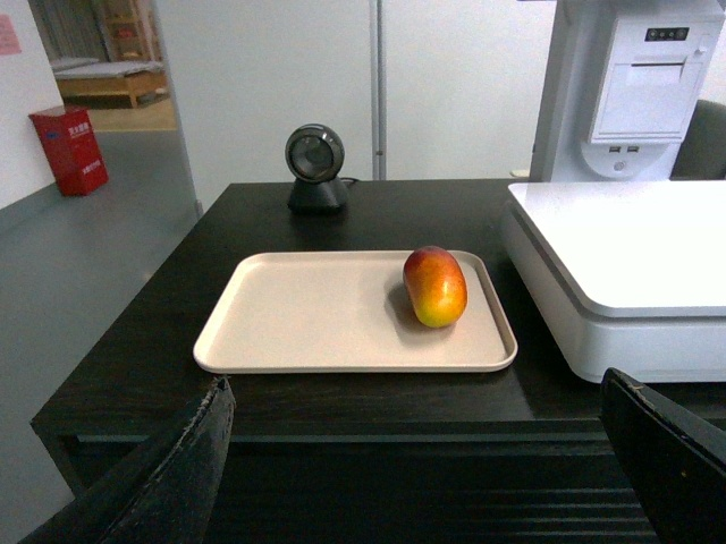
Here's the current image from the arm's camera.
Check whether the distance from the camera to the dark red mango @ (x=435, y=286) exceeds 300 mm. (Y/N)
Y
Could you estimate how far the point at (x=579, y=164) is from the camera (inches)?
25.2
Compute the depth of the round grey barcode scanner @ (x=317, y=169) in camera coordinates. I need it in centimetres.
71.3
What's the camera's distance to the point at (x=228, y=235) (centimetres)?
67.4
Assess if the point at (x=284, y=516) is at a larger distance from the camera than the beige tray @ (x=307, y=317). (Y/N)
N
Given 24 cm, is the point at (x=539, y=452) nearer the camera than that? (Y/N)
N
